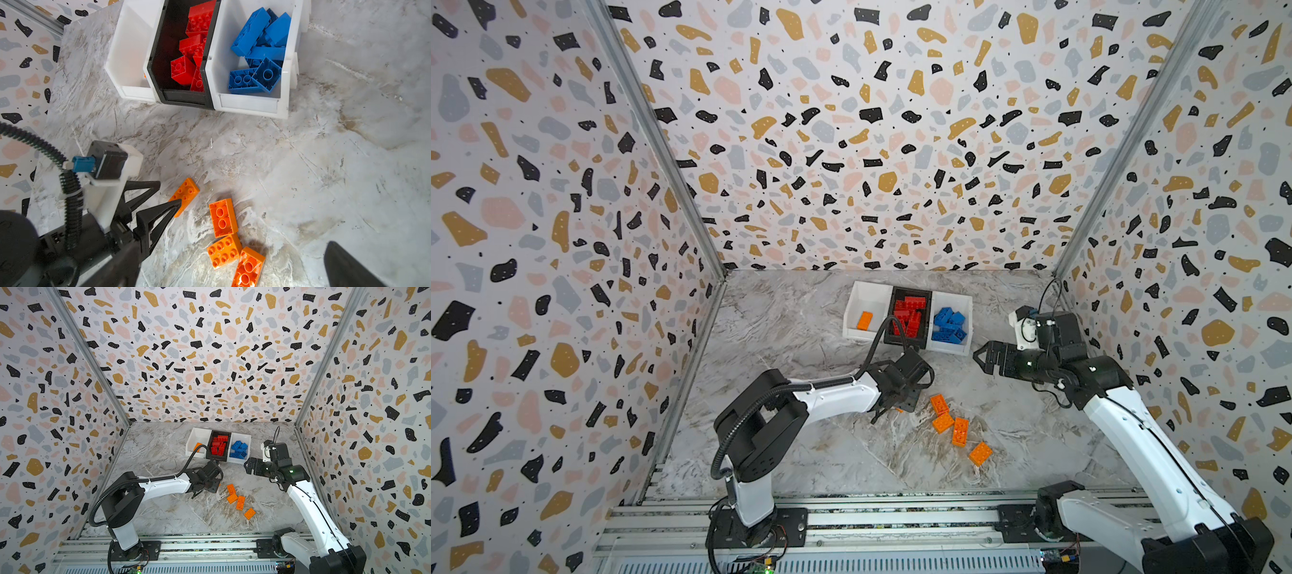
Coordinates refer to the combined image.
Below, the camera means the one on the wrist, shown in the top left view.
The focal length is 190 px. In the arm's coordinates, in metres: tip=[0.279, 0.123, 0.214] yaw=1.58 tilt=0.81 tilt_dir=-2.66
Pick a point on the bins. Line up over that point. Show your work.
Bins: at (246, 104)
Where the gripper would land: (289, 213)
Error right in the picture ≈ -0.044 m
Error up in the picture ≈ 0.147 m
Picture right, in the arm's axes = (cos(yaw), sin(yaw)) = (cos(1.58), sin(1.58)) = (-0.009, 1.000)
Picture up, in the arm's axes = (-sin(yaw), cos(yaw)) = (-1.000, -0.009)
Move = error right × picture right + error up × picture up = -0.044 × (-0.009, 1.000) + 0.147 × (-1.000, -0.009) = (-0.147, -0.045) m
Goal = tip + move = (0.279, 0.123) + (-0.147, -0.045) = (0.132, 0.078) m
Distance to move = √((-0.147)² + (-0.045)²) = 0.154 m
Lined up before the move (within 0.02 m)? 0.154 ≥ 0.02, so no
